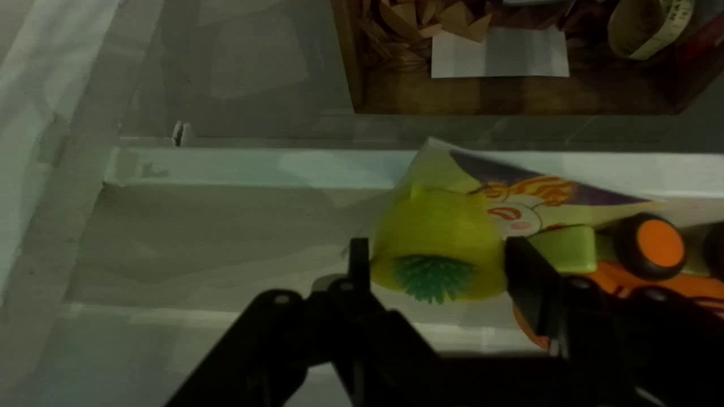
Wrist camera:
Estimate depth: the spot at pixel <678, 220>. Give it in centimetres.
About 18.0 centimetres.
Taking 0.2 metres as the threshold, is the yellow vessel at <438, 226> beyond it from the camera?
No.
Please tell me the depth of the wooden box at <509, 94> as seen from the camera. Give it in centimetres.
About 39.1 centimetres.
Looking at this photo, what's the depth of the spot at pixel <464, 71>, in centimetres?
About 40.0 centimetres.
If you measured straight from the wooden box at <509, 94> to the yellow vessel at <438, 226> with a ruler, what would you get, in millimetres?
About 284 millimetres.
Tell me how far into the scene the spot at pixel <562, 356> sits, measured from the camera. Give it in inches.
About 3.7 inches.
